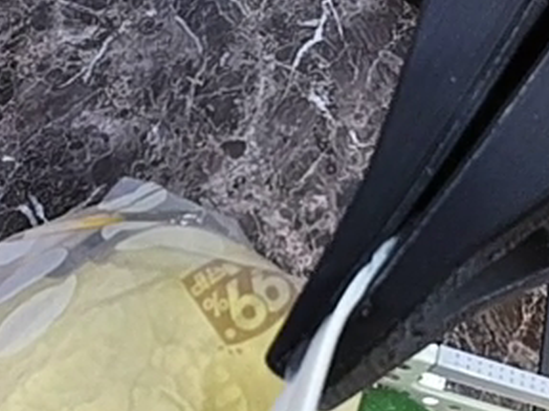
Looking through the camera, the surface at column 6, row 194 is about 40 cm away.
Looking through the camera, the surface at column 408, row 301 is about 9 cm away.
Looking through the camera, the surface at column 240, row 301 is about 13 cm away.
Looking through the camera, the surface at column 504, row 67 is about 9 cm away.
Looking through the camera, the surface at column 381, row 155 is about 10 cm away.
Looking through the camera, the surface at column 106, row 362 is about 12 cm away.
